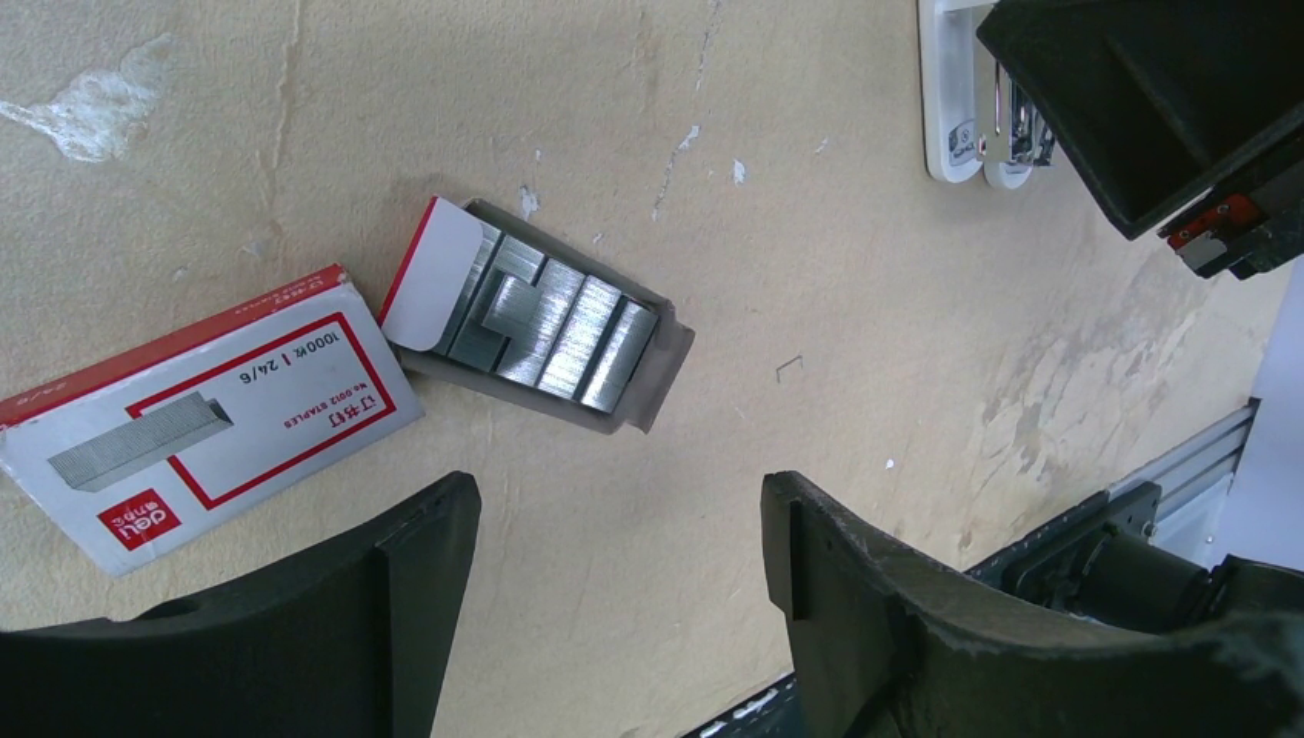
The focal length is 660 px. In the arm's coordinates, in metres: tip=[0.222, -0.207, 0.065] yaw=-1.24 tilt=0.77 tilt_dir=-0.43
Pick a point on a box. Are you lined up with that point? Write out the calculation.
Box: at (156, 442)
Where the gripper would land if it went straight down: (528, 414)
Offset right in the image ≈ -0.084 m
Offset up in the image ≈ 0.016 m (as if seen from straight overhead; perspective puts the point's pixel below the landing spot)
Image right, in the arm's axes = (cos(yaw), sin(yaw)) = (cos(-1.24), sin(-1.24)) = (0.325, -0.946)
Image up, in the arm's axes = (-sin(yaw), cos(yaw)) = (0.946, 0.325)
Move = offset right * image right + offset up * image up = -0.084 * (0.325, -0.946) + 0.016 * (0.946, 0.325) = (-0.012, 0.085) m
Target = tip + move = (0.222, -0.207) + (-0.012, 0.085) = (0.210, -0.122) m
Distance to move = sqrt((-0.012)^2 + 0.085^2) = 0.086 m
Lined up (within 0.02 m)? 0.086 >= 0.02, so no
